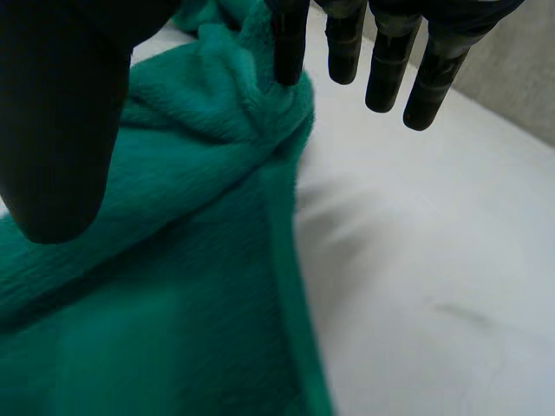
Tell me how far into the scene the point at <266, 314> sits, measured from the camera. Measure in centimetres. The depth is 16.9cm.
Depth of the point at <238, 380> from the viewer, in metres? Roughly 0.146m from the viewpoint.
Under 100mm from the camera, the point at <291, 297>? Nope.
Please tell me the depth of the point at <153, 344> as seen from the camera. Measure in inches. About 5.8in from the camera.
